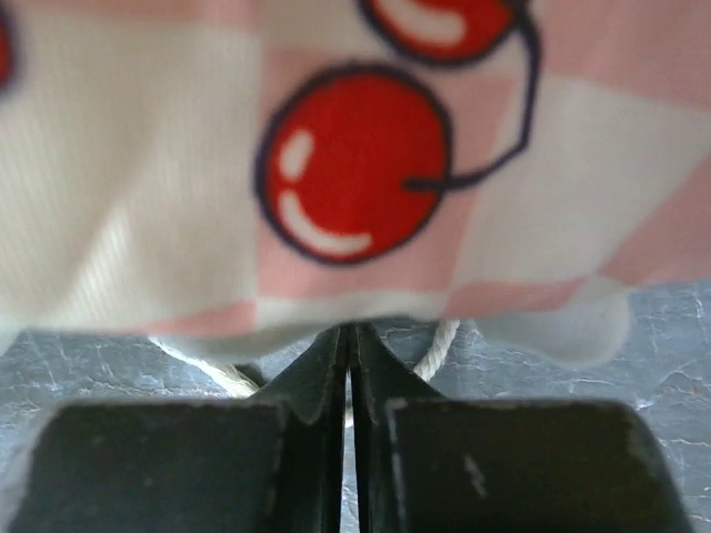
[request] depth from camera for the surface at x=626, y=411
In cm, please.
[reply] 3.4
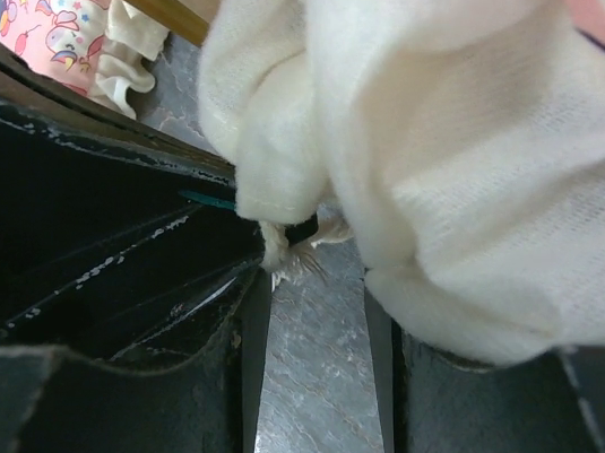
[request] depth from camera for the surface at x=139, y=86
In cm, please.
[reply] 29.9
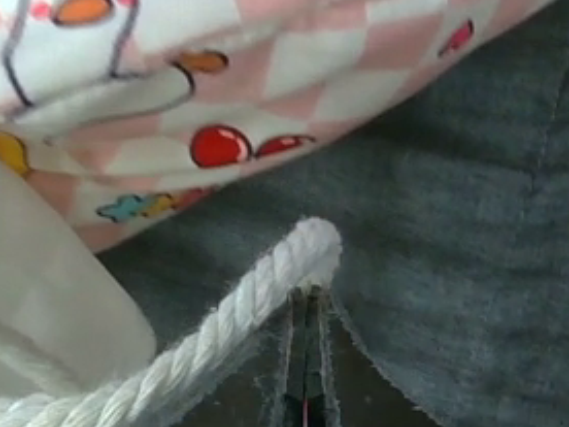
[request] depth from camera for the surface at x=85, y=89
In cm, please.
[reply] 12.1
